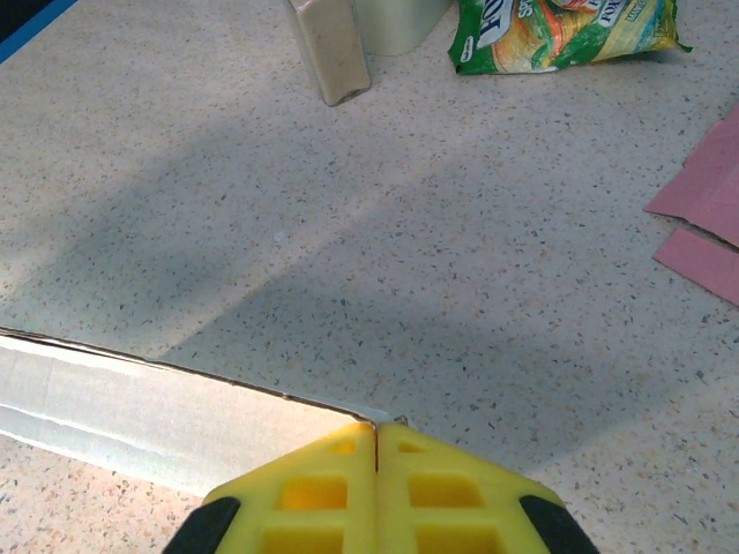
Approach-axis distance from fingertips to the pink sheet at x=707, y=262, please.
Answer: 153 millimetres.
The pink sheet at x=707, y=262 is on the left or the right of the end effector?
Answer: Right.
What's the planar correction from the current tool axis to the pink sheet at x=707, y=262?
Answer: Right by 179 millimetres; down by 25 millimetres.
